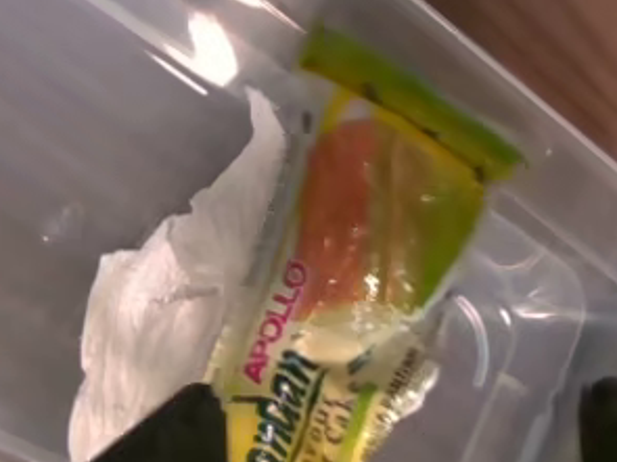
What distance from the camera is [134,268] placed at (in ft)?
0.647

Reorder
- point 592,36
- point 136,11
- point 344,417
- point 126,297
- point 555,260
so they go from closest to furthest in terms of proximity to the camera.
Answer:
1. point 344,417
2. point 126,297
3. point 136,11
4. point 555,260
5. point 592,36

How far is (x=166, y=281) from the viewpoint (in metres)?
0.195

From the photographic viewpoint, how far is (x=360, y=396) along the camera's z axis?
6.62 inches

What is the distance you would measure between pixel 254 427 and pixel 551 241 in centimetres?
13.6

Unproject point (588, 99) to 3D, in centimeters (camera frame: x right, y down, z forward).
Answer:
(11.5, -5.4, 26.3)

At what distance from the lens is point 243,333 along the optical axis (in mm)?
177

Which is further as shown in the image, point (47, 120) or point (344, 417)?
point (47, 120)

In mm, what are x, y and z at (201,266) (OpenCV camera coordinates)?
(-29, 9, 195)

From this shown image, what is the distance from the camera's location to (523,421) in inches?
9.26

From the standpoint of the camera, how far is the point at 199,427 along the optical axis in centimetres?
8.9

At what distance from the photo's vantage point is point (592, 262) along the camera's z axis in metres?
0.251

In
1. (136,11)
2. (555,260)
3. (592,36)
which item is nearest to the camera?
(136,11)

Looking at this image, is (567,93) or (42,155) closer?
(42,155)

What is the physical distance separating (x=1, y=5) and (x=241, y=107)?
2.94 inches

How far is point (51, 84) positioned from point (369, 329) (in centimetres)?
12.0

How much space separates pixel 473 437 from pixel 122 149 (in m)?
0.149

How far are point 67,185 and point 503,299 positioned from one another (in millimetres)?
148

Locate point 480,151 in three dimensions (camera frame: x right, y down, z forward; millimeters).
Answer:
(40, -19, 155)

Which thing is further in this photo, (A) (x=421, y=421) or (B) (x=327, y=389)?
(A) (x=421, y=421)

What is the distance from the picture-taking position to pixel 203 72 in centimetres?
22.0

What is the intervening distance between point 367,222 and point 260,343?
4.0 centimetres

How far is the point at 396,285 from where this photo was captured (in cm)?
16.3
